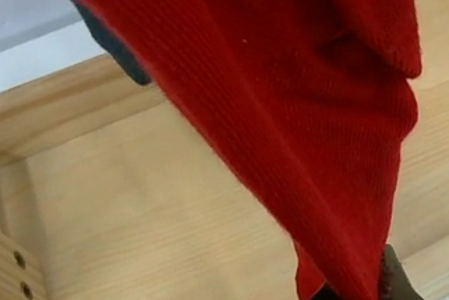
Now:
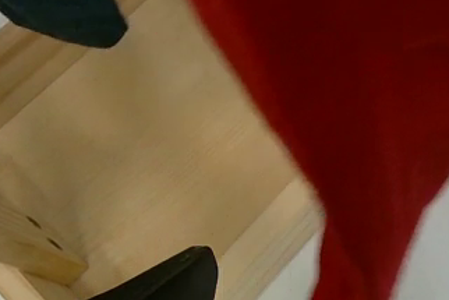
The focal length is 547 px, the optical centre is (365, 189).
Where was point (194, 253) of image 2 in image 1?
on the gripper
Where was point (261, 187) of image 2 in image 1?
hidden
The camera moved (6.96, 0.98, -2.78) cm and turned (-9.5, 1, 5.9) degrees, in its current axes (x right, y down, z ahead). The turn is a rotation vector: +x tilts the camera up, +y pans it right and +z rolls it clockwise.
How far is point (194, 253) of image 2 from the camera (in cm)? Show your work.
Match in image 1: it moves with the camera, so can't triangulate
Estimated depth ≈ 13.8 cm
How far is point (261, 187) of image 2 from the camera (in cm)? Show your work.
Match in image 1: hidden, so can't triangulate
Estimated depth ≈ 35.2 cm
